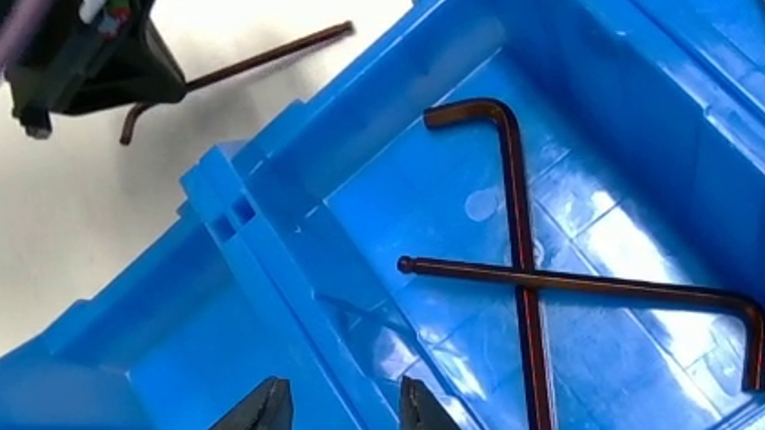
**Question:** Setting something down next to the brown hex key at (528, 280) but not between the thin hex key at (745, 307) and the brown hex key at (528, 280), which side of the brown hex key at (528, 280) should it go, left or right?
**Answer:** left

**Question:** Which of the brown hex key at (528, 280) or the thin hex key at (745, 307) does not have the other one to its left, from the camera's view?
**Answer:** the brown hex key

**Question:** Is the blue bin at (682, 166) closer to the left or right edge of the photo?
**Answer:** right

